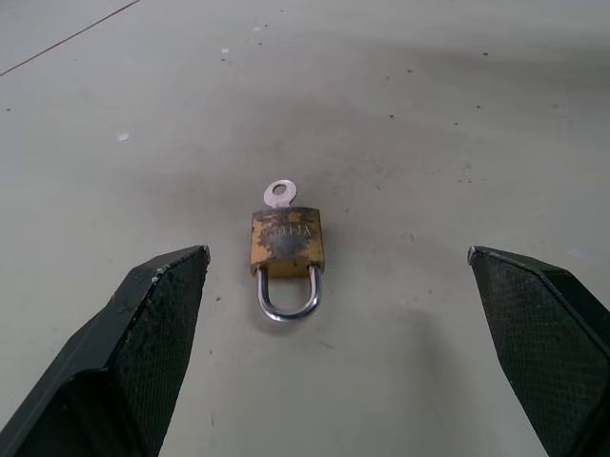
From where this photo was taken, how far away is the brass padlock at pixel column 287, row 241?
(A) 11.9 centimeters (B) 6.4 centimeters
A
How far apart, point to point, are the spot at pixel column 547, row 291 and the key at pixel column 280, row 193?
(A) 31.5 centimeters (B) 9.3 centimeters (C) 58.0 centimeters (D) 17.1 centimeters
B
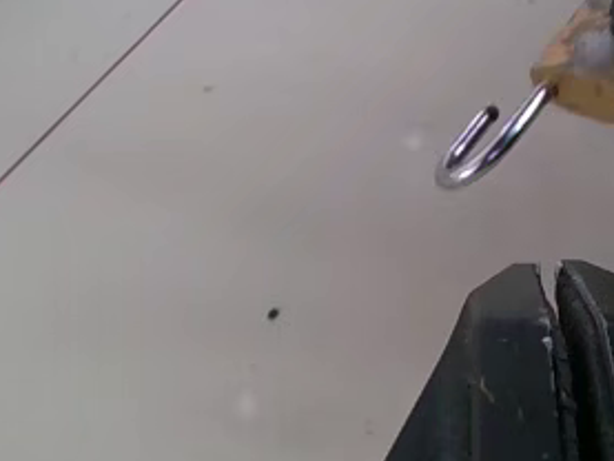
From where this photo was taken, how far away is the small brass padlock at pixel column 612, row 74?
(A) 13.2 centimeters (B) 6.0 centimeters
A
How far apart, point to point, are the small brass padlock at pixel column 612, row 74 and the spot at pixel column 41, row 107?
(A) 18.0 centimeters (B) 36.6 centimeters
A
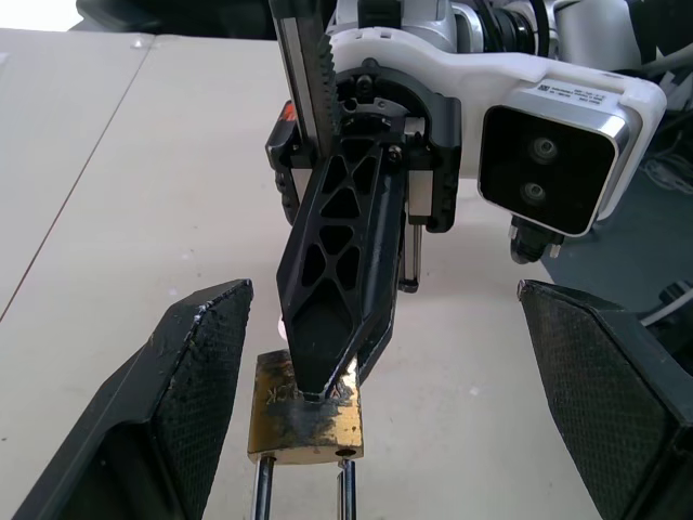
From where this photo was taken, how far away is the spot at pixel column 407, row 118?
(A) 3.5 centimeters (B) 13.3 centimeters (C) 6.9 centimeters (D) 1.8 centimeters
B
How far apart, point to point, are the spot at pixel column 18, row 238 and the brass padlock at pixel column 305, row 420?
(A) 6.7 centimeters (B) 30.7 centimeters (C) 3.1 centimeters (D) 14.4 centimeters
B
